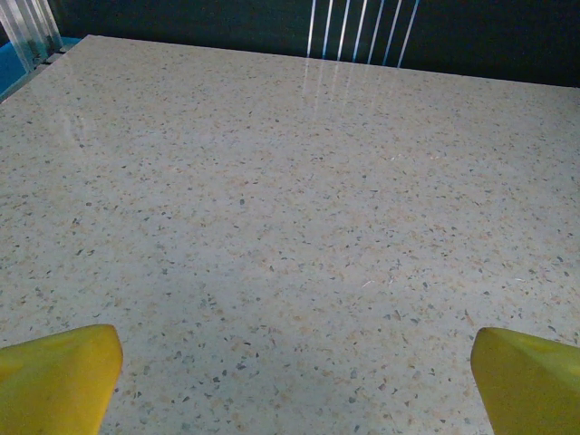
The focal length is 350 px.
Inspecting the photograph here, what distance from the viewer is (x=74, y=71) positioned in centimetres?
35.0

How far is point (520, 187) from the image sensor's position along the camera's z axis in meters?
0.273

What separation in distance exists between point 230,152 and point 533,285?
223 mm

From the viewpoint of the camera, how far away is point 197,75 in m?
0.360

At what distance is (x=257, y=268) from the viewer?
0.203 meters

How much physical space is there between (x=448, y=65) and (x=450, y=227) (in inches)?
10.96

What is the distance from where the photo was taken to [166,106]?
316mm

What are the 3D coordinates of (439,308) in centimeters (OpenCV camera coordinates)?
(8.2, 5.1, 19.4)

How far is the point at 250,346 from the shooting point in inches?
6.76

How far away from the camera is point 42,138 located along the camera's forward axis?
0.896 ft

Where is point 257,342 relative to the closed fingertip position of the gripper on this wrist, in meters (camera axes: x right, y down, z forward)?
(-0.017, 0.027, 0.081)

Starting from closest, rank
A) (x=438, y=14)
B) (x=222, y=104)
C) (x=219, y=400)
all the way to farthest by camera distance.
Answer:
(x=219, y=400) → (x=222, y=104) → (x=438, y=14)

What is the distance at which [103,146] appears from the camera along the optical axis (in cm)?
27.1

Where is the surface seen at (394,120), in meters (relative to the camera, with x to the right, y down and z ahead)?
(0.098, -0.090, 0.328)

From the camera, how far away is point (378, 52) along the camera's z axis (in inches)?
16.42

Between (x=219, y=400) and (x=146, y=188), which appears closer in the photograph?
(x=219, y=400)

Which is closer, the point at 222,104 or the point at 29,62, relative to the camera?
the point at 222,104

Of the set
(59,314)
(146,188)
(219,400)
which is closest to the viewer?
(219,400)

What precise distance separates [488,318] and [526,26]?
36.8 centimetres

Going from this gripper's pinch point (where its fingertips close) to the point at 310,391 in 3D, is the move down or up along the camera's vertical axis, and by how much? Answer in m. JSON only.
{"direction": "down", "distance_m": 0.045}

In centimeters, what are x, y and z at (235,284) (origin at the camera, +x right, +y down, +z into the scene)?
(-3.0, 3.7, 19.5)

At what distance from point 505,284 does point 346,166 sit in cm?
13.4

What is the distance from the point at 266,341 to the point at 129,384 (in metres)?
0.065

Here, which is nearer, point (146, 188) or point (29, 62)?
point (146, 188)

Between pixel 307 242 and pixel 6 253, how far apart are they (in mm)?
173

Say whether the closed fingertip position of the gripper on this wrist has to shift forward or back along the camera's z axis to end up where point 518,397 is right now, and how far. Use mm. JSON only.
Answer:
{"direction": "back", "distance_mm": 18}

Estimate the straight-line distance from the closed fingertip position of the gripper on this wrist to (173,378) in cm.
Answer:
9.4
